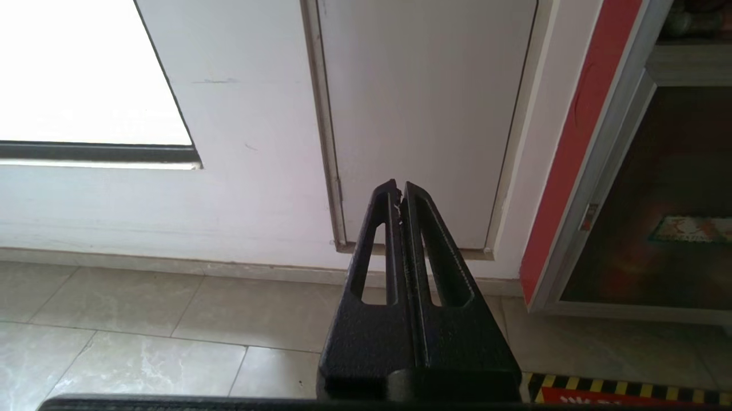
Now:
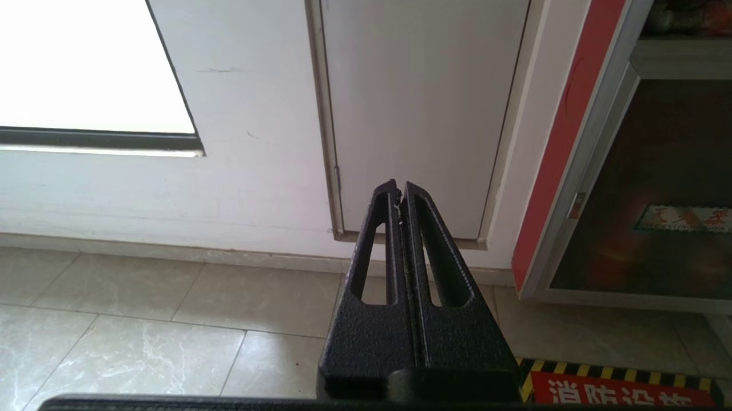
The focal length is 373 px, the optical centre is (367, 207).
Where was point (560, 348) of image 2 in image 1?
[571, 362]
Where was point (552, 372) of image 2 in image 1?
[564, 388]
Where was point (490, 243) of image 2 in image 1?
[497, 253]
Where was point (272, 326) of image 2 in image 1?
[274, 341]
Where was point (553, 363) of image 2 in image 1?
[565, 378]
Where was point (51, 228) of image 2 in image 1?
[49, 241]
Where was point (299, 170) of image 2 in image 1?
[299, 182]
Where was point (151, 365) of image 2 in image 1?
[150, 383]
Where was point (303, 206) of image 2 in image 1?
[304, 218]
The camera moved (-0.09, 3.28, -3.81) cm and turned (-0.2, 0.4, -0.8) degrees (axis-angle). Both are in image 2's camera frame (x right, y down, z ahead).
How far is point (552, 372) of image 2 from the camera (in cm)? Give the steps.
In image 1: (564, 388)
Lens distortion: small
Without the rotation = (564, 388) rotated by (0.2, -0.4, 0.8) degrees = (558, 388)
Shift in y = 388 − 372 = 16 px
Pixels from centre = 388 − 207 = 181 px
Depth = (focal length × move down − pixels from centre × move ahead) ÷ shift = (373 × 3.28 − 181 × (-3.81)) ÷ 16 = (1223.44 − (-689.61)) ÷ 16 = 1913.05 ÷ 16 = 119.6 cm
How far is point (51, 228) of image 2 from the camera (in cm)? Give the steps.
In image 1: (49, 241)
Lens distortion: small
Without the rotation = (49, 241) rotated by (0.2, -0.4, 0.8) degrees = (44, 235)
Shift in x = 44 − 51 = -7 px, too small to triangulate
Depth ≈ 163.3 cm
